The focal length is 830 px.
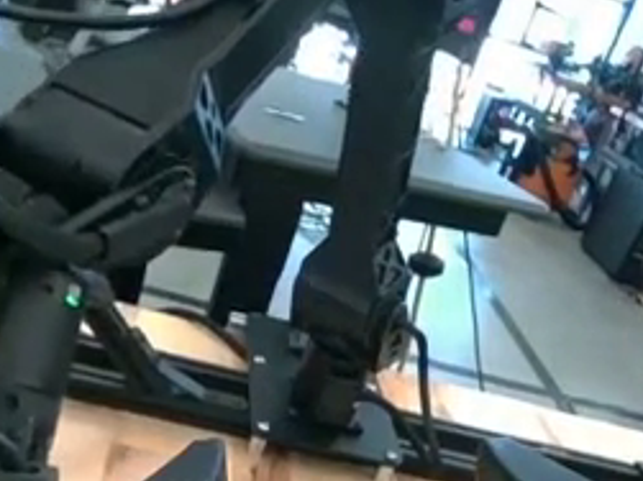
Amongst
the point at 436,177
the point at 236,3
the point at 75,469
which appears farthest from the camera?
the point at 436,177

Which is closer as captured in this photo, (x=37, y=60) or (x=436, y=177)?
(x=436, y=177)

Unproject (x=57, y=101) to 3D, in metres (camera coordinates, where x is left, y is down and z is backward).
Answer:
(0.103, -0.053, -0.323)

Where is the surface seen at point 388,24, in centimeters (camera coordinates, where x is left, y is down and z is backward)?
(-3.8, -12.6, -50.5)

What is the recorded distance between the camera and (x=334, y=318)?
2.040ft

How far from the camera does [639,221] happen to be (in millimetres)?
4439

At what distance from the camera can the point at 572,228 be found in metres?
5.154

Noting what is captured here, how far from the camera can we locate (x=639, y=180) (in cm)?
453.4

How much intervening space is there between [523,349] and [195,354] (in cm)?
268.5

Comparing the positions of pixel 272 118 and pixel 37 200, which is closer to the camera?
pixel 37 200

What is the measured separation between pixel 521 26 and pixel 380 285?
487.6cm

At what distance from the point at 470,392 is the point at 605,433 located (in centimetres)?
15.2

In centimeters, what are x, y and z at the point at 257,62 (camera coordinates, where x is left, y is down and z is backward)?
(2.8, -7.6, -36.7)

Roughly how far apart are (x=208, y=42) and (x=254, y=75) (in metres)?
0.028

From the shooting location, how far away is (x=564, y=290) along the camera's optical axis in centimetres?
412.7

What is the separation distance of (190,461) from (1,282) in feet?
0.675

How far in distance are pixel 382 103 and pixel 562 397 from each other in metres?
2.634

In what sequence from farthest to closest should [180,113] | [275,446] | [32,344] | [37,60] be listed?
[37,60], [275,446], [180,113], [32,344]

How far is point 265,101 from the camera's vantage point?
117.2cm

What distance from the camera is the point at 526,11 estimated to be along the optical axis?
515.0cm

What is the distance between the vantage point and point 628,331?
3.868 metres

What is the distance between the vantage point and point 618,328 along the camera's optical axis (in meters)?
3.866

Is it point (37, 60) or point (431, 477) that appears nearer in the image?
point (431, 477)
